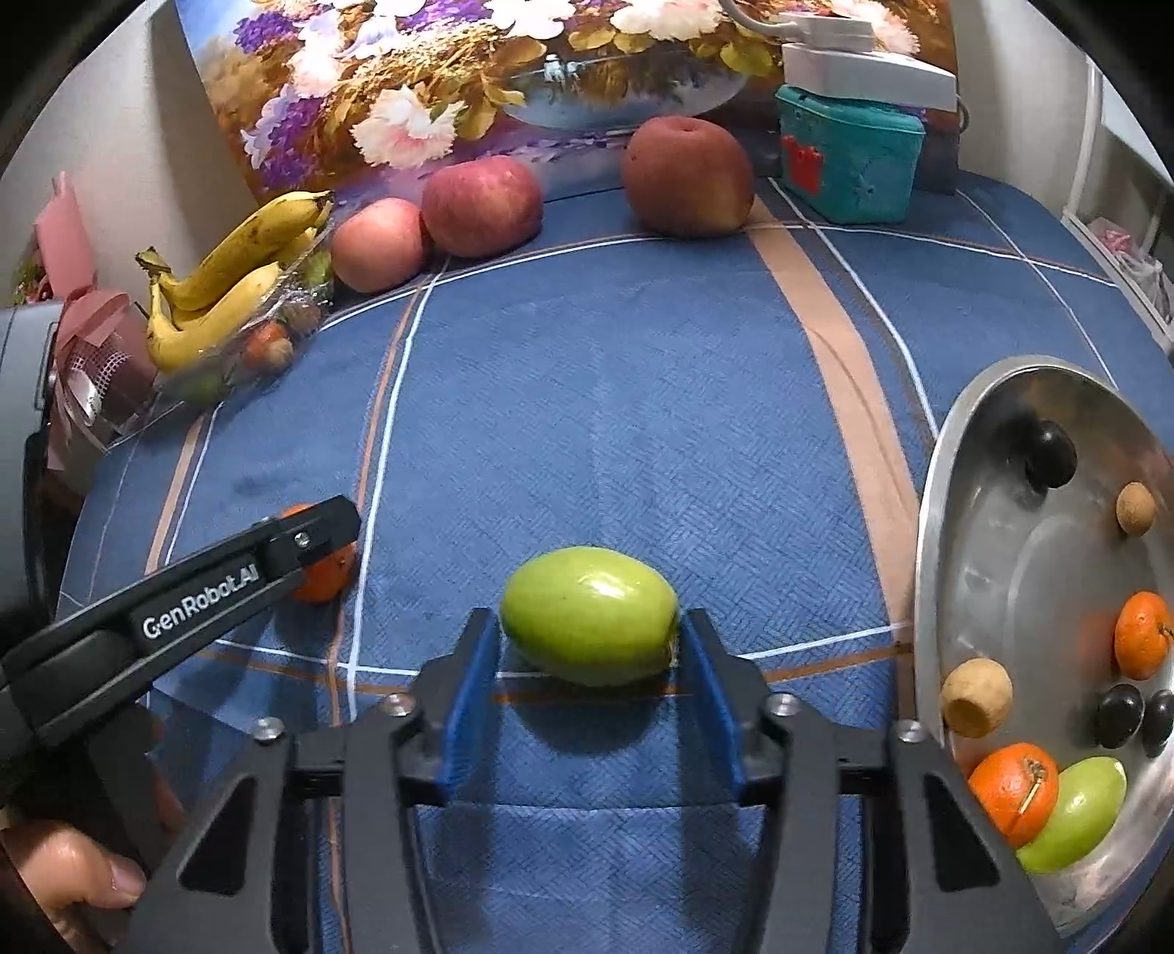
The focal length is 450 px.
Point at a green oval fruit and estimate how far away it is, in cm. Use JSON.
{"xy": [590, 613], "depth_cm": 10.9}
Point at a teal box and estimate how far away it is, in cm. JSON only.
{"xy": [843, 163], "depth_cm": 17.0}
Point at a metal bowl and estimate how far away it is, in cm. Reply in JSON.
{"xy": [935, 497], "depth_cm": 10.0}
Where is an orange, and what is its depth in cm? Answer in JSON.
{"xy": [323, 578], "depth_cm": 15.2}
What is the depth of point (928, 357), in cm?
14.7
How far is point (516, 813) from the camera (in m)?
0.116
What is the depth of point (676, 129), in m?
0.172
